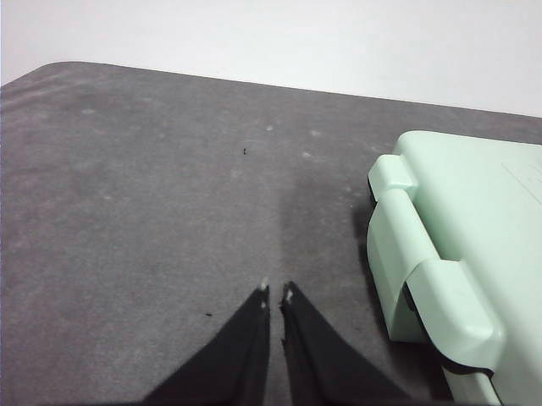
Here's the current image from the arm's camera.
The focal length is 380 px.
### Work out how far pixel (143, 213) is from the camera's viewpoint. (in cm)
About 34.0 centimetres

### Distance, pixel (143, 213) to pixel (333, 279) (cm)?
About 17.4 centimetres

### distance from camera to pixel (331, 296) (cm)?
About 28.5 centimetres

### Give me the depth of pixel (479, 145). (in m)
About 0.322 metres

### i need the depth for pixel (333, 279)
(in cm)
About 29.9 centimetres

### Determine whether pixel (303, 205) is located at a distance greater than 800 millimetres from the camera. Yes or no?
No

